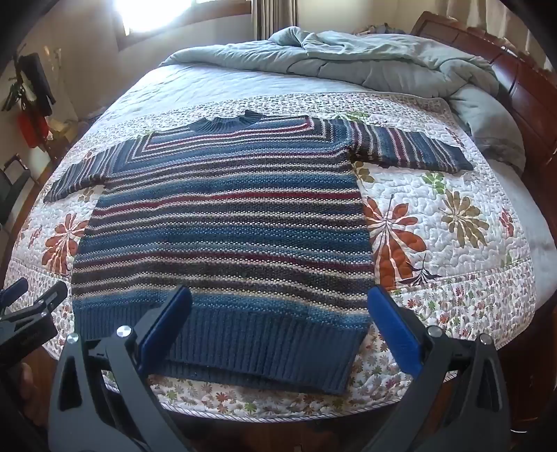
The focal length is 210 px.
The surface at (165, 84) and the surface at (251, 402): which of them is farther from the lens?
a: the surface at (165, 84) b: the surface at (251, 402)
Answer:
a
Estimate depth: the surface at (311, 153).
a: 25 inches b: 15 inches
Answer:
b
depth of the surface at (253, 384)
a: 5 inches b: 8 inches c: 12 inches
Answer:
b
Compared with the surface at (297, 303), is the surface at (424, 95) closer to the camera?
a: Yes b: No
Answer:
b
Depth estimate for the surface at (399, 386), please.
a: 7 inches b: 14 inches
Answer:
a
